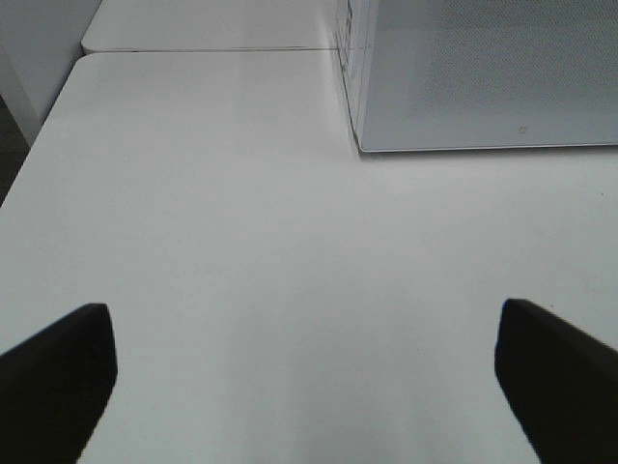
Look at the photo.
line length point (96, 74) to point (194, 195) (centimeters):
28
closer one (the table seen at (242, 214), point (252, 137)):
table seen at (242, 214)
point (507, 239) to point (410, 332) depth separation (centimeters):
7
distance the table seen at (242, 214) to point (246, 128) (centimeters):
14
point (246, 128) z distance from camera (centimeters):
57
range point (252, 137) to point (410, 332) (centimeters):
29
